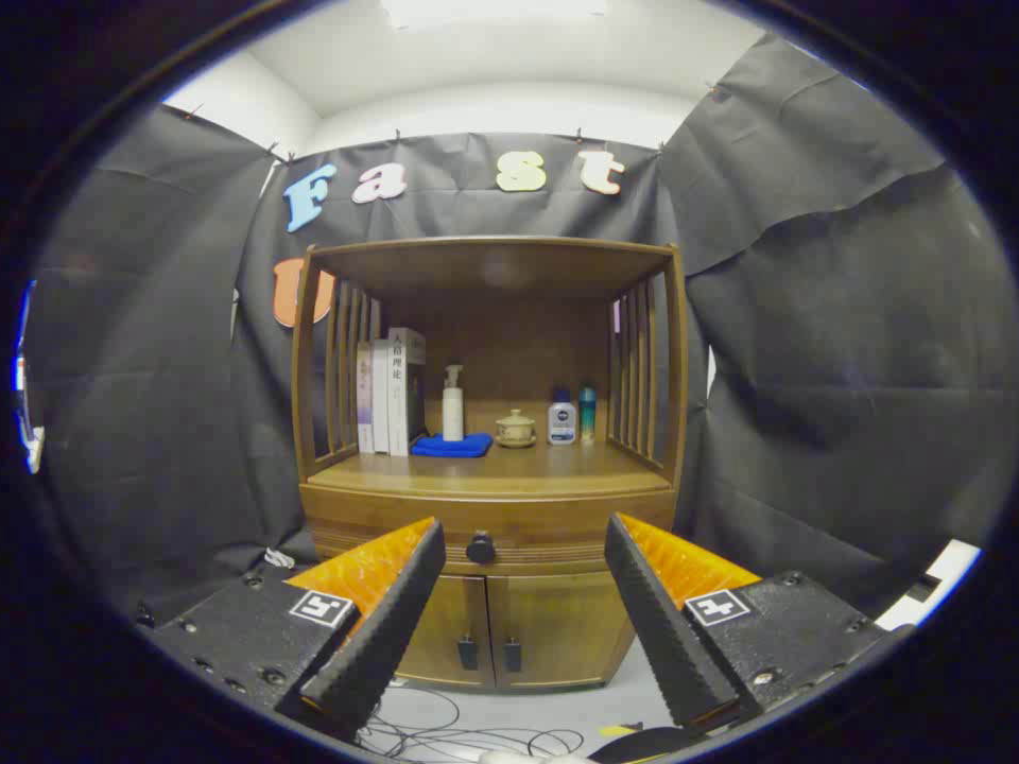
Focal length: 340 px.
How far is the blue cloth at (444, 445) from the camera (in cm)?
66.7
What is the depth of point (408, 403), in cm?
61.3
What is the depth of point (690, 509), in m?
1.03
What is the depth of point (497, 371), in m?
0.76
